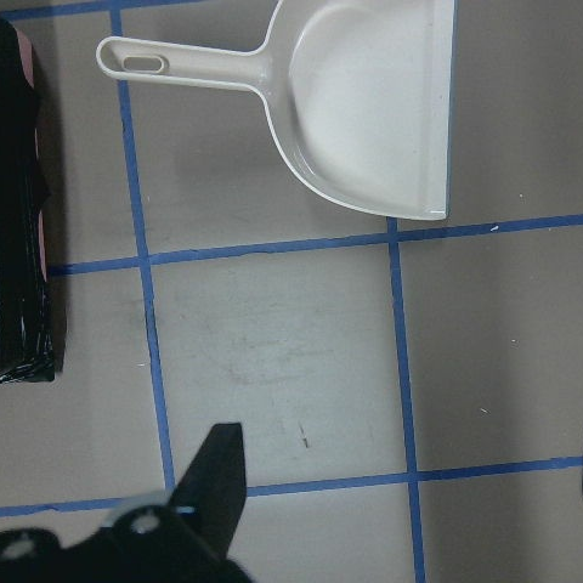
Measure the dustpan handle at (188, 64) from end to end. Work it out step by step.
Physical span ≈ 13.0 cm
Edges: (96, 56), (268, 72)
Apparent span = √((268 - 96)² + (72 - 56)²) = 173 px
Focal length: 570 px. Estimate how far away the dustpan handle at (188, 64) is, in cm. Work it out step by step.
Depth = focal length × physical span / apparent span = 570 × 13.0 / 173 = 42.8 cm
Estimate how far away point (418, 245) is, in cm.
54.4
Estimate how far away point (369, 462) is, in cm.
55.9
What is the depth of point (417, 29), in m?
0.526
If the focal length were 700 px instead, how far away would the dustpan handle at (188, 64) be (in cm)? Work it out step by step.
Depth = focal length × physical span / apparent span = 700 × 13.0 / 173 = 52.6 cm
